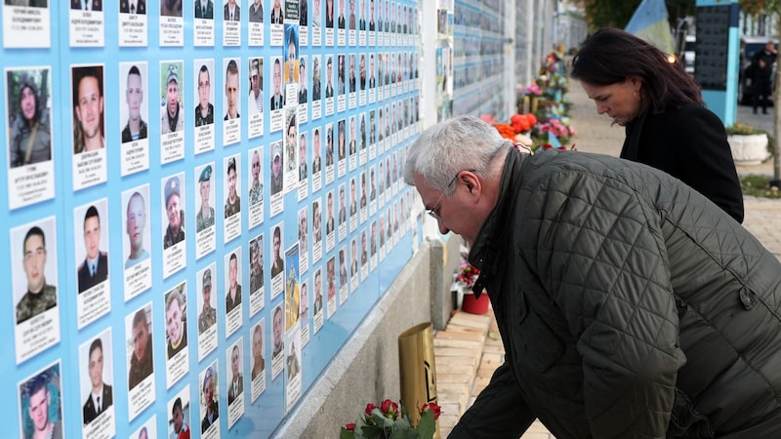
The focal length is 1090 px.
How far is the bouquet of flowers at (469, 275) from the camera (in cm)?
735.5
